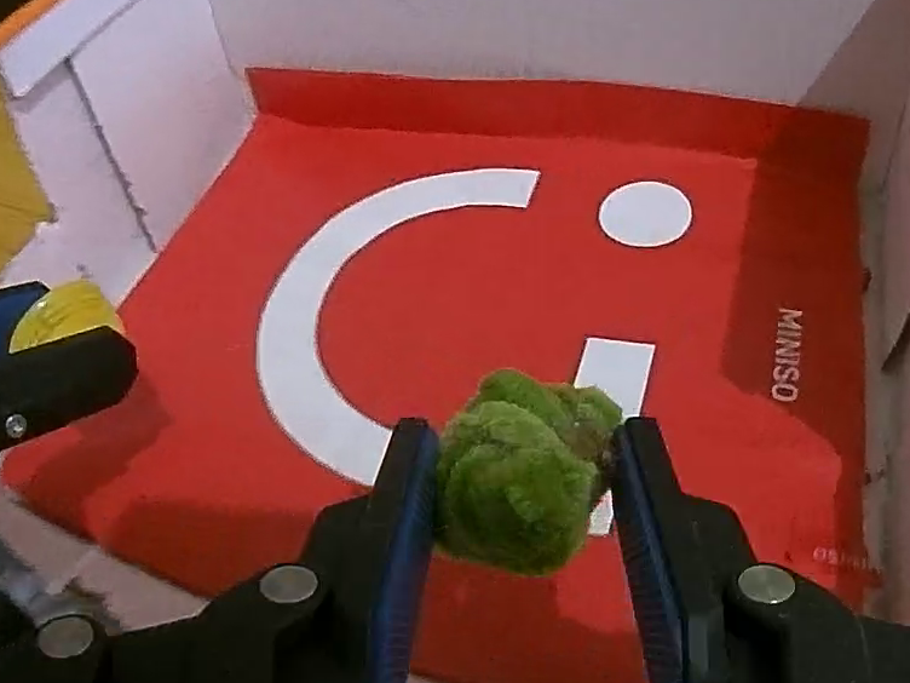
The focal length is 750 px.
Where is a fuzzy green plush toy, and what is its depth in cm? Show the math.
Location: (523, 459)
Edges: (440, 454), (603, 491)
Size in the image = sqrt((603 - 440)**2 + (491 - 454)**2) = 167 px
True size ~ 2.4 cm
Depth = focal length * true size / size in the image = 750 * 2.4 / 167 = 10.8 cm
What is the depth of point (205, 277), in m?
0.257
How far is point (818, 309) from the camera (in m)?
0.218
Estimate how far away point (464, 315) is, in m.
0.234
